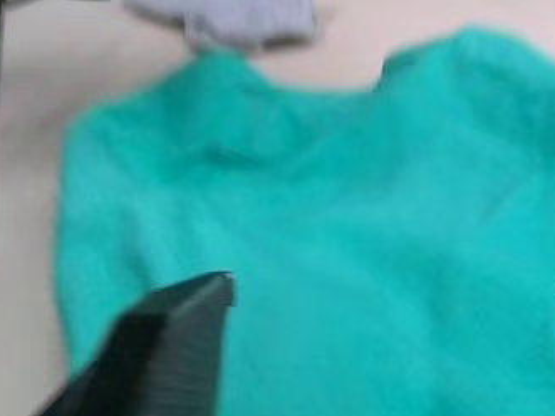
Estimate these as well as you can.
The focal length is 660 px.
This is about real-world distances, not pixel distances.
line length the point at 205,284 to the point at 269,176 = 16.1 centimetres
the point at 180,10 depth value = 44.9 centimetres
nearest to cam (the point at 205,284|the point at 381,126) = The point at 205,284
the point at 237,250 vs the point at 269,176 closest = The point at 237,250
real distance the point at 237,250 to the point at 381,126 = 8.5 centimetres
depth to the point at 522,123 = 24.8 centimetres
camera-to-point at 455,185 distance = 22.7 centimetres
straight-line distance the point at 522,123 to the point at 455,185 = 4.6 centimetres
